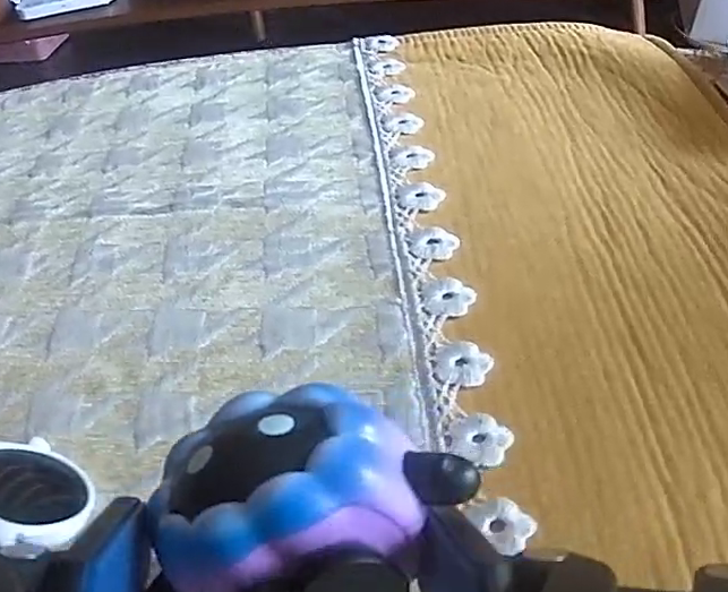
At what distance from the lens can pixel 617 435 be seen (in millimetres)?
258

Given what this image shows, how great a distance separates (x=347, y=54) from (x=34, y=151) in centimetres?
19.2

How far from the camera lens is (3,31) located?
1.563 meters

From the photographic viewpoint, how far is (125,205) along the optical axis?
0.386m

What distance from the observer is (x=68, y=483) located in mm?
253

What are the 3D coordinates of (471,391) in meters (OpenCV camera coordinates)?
(0.036, 0.031, 0.278)

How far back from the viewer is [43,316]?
32.7 cm

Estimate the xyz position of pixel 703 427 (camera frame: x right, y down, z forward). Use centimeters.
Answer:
(11.1, 4.2, 25.8)

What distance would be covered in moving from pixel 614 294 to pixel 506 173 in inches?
3.62

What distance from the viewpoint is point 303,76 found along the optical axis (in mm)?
474

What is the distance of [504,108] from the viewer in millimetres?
427

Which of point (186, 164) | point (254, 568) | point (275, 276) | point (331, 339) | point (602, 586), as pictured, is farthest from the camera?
point (186, 164)

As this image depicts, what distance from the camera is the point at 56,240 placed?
0.370 m

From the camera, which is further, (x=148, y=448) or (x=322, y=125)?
(x=322, y=125)

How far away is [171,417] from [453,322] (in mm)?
106

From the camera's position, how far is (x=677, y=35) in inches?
60.74

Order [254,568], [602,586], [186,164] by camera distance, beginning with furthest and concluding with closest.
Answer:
[186,164] → [254,568] → [602,586]

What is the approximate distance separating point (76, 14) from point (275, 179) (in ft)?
4.640

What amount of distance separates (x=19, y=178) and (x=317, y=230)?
179 mm

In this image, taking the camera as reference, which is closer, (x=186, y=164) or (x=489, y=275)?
(x=489, y=275)

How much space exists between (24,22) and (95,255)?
1.457 m

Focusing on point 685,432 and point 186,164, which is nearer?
point 685,432

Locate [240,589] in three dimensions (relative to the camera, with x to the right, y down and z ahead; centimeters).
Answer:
(-1.6, 4.0, 11.0)
